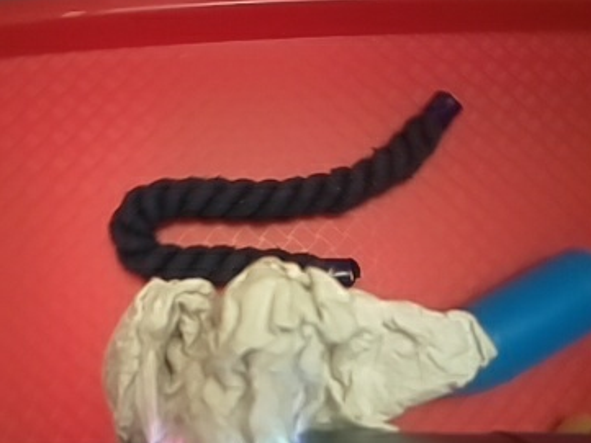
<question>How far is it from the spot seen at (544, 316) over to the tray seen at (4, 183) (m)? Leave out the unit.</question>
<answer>0.235</answer>
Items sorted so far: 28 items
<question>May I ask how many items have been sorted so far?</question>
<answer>So far, 28 items have been sorted.</answer>
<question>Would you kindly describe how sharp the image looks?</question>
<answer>Somewhat soft and blurry.</answer>
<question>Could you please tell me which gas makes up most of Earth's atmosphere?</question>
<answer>Nitrogen makes up most of Earth's atmosphere.</answer>
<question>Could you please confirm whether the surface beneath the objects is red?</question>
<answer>Yes, it is red.</answer>
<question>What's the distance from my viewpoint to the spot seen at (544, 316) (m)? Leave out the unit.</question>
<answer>0.223</answer>
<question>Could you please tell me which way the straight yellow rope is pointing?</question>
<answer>The rope in view is actually black and curved, rather than yellow and straight.</answer>
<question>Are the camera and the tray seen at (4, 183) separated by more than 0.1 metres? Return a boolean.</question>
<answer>True</answer>
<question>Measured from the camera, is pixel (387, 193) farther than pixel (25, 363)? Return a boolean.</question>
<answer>True</answer>
